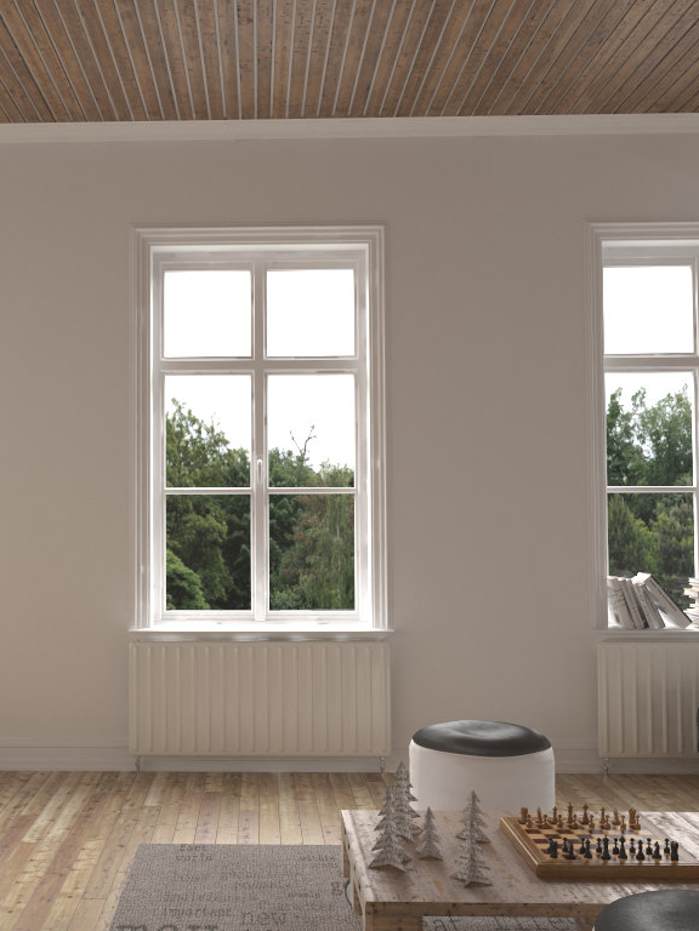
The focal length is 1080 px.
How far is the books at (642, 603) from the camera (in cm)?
511.1
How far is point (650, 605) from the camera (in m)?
5.045
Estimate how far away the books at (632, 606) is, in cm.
510.7
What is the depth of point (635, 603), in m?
5.056
